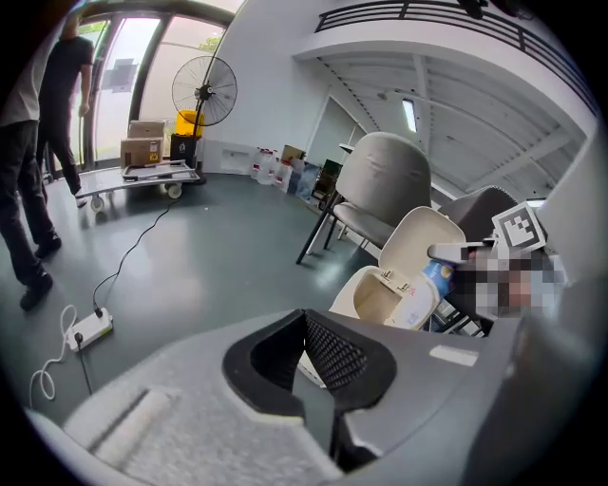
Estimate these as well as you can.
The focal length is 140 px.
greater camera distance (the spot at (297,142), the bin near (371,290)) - The spot at (297,142).
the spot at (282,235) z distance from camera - 1.2 m.
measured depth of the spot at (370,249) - 1.7 m.
